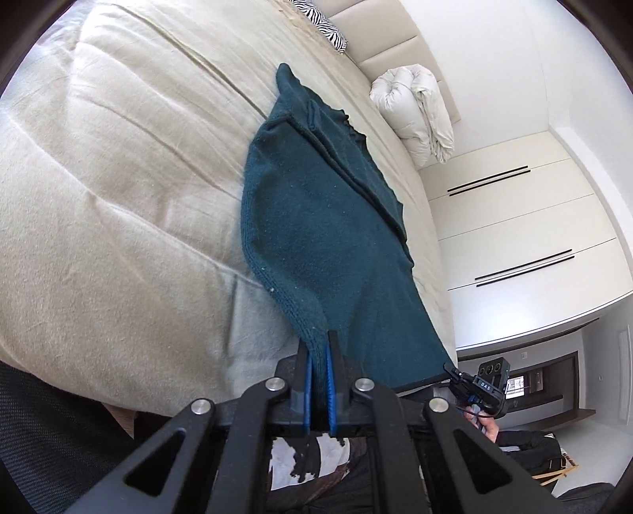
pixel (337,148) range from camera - 36.8 cm.
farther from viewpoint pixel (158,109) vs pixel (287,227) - Pixel (287,227).
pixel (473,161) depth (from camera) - 213.6 cm.
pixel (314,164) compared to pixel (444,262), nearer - Pixel (314,164).
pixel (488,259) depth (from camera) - 175.7 cm.
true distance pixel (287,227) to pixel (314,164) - 13.1 cm.
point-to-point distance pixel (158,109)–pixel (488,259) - 229.8 cm.
